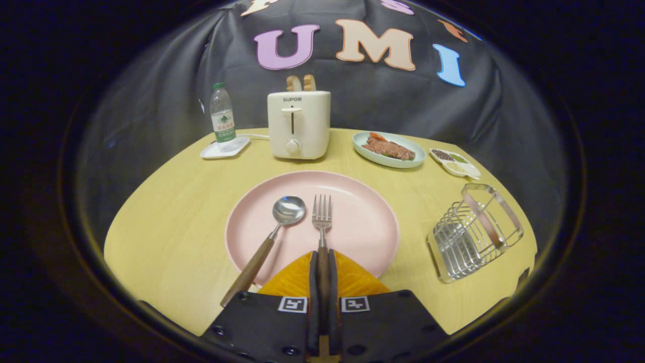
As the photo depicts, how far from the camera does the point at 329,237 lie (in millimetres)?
194

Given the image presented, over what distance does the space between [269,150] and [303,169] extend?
0.485 feet

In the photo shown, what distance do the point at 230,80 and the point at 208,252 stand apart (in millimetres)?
830

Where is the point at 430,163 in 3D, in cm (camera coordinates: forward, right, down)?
(39.9, 29.6, -8.0)

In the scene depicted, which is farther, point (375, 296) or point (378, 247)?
point (378, 247)

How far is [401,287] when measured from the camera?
13.7cm

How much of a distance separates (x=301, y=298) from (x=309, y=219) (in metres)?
0.155

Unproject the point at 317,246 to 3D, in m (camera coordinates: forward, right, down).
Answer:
(0.182, -0.010, 0.079)

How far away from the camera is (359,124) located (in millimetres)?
671

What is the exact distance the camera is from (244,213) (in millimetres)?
206

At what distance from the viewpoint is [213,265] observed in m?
0.141

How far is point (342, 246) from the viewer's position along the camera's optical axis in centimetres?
18.3

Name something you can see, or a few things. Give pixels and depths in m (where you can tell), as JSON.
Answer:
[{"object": "wire cutlery holder", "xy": [474, 232]}, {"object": "fork", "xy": [322, 222], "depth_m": 0.206}, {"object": "pink plate", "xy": [363, 227], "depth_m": 0.205}, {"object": "toaster", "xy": [298, 125], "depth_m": 0.301}, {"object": "spoon", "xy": [270, 241], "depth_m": 0.161}]

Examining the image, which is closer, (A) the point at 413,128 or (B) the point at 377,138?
(B) the point at 377,138

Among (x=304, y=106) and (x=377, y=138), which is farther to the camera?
(x=377, y=138)

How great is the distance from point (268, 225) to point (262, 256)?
0.069 m

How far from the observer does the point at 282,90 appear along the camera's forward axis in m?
0.580

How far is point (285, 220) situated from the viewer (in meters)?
0.207
